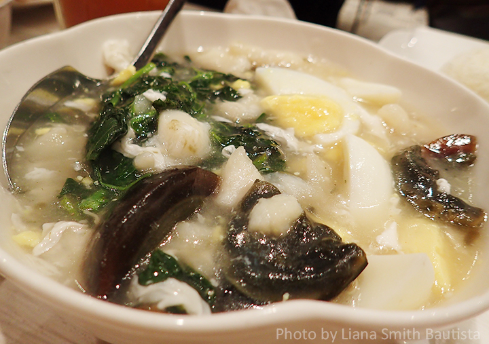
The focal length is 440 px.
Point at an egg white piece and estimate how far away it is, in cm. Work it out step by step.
Position in the image: (318, 87)
Opposite edges: (259, 67), (385, 132)
Span in the image = √((385 - 259)² + (132 - 67)²) = 142 px
True span ≈ 5.2 cm
Distance = focal length × true span / span in the image = 440 × 5.2 / 142 = 16.1 cm
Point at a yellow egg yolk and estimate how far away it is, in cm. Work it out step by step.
Position in the image: (304, 113)
Opposite edges: (261, 105), (341, 119)
Span in the image = √((341 - 261)² + (119 - 105)²) = 81 px
True span ≈ 2.8 cm
Distance = focal length × true span / span in the image = 440 × 2.8 / 81 = 15.2 cm
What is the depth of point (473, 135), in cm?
13.6
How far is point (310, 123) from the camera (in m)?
0.144
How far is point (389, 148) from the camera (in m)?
0.142
